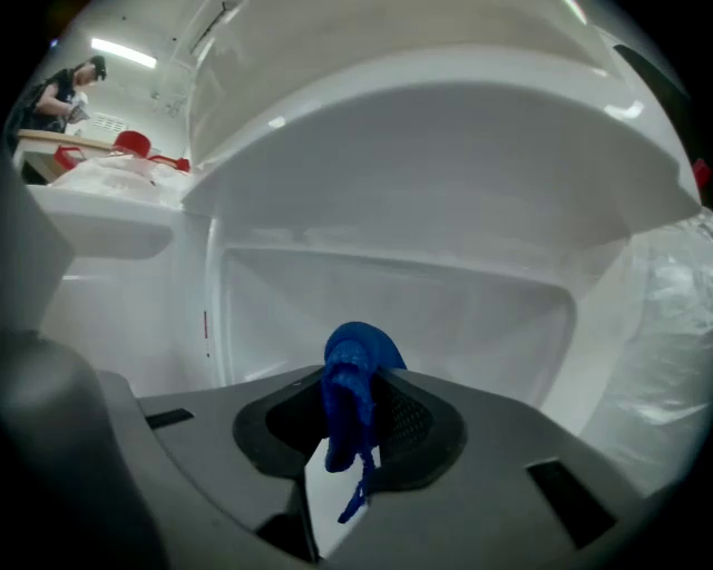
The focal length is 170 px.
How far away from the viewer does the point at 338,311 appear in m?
0.227

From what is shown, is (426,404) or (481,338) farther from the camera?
(481,338)

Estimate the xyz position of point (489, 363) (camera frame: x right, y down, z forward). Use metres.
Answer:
(0.160, 0.098, 0.161)

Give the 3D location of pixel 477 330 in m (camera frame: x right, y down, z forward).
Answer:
(0.142, 0.056, 0.170)

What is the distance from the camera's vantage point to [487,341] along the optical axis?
0.539ft

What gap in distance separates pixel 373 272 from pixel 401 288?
0.041 meters

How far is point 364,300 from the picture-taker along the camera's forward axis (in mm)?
218

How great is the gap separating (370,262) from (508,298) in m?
0.173

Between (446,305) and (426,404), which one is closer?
(426,404)

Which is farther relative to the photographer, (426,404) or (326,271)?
(326,271)

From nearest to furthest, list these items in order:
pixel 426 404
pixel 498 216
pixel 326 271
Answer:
pixel 426 404 < pixel 498 216 < pixel 326 271

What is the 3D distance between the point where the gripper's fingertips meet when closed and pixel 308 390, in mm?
39

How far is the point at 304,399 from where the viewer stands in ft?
0.228

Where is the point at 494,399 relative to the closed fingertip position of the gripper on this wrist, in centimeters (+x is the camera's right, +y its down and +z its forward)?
(6.4, -0.5, -5.7)

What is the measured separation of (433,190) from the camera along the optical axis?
16.8 centimetres

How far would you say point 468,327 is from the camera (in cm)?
17.4

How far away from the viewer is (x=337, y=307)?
22.7 cm

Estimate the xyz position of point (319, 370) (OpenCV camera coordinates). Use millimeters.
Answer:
(-21, 49, 86)

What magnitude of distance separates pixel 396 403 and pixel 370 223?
18.6cm

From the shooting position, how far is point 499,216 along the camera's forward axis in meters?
0.148

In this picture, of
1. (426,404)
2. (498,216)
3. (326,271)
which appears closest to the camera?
(426,404)

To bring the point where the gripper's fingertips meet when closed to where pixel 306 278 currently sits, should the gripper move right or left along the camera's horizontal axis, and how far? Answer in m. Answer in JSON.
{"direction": "left", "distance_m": 0.065}

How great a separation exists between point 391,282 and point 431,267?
51 millimetres

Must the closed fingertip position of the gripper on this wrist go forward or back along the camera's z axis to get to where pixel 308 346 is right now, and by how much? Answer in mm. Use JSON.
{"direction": "forward", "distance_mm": 122}

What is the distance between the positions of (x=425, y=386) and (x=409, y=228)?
167 mm

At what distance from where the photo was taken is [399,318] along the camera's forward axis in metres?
0.204

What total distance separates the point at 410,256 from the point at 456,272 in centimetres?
5.6
